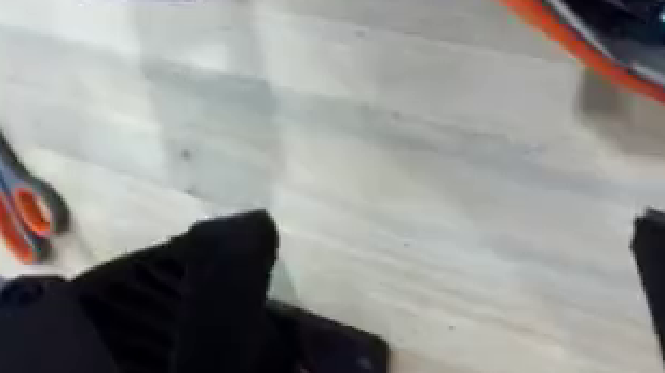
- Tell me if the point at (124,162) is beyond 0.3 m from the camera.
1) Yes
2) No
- 1
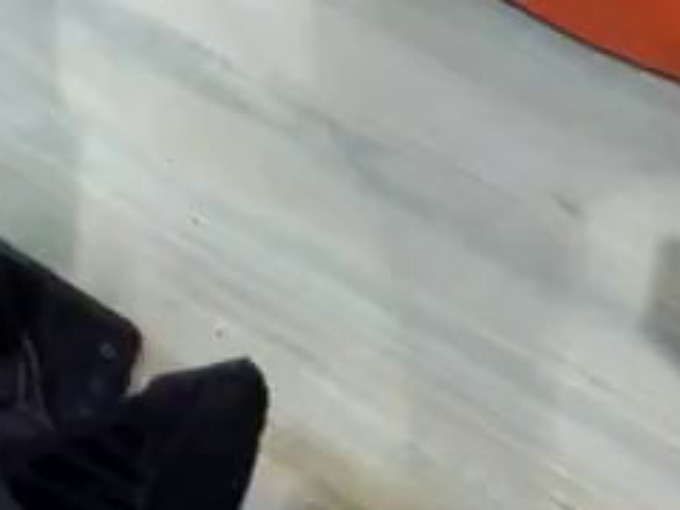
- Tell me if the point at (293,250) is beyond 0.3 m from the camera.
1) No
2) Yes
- 2
